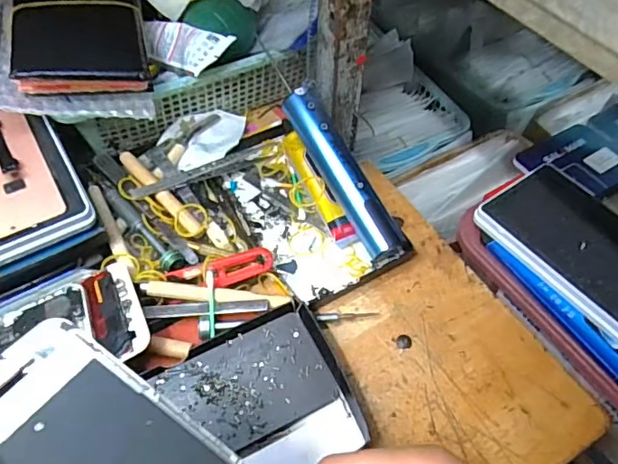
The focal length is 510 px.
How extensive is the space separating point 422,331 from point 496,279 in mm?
110

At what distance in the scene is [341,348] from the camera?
368mm

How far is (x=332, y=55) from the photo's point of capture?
1.281 feet

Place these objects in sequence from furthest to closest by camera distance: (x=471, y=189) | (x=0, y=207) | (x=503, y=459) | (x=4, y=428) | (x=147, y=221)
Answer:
1. (x=471, y=189)
2. (x=147, y=221)
3. (x=0, y=207)
4. (x=503, y=459)
5. (x=4, y=428)

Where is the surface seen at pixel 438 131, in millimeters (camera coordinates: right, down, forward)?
(159, -123, 631)

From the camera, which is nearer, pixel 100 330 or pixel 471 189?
pixel 100 330

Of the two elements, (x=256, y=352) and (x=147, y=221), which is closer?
(x=256, y=352)

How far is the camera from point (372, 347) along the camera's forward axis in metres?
0.368

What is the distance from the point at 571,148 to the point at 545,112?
11.2 centimetres

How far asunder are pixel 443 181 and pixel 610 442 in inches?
11.36

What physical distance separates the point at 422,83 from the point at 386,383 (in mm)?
457

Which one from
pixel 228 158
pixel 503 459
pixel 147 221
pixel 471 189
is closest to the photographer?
pixel 503 459

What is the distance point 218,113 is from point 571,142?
353mm

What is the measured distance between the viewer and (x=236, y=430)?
31.3 centimetres

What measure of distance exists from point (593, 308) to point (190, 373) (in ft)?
0.978

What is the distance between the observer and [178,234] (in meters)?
0.402

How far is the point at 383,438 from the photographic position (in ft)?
1.086

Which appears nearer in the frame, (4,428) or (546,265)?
(4,428)

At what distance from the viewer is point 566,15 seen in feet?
0.815

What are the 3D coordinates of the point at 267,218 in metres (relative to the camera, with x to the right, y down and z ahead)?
(-0.035, -0.012, 0.432)

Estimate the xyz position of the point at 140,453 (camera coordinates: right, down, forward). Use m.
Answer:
(-0.067, 0.088, 0.205)

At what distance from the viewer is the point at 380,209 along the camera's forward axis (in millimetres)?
396

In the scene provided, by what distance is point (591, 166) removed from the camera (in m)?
0.491
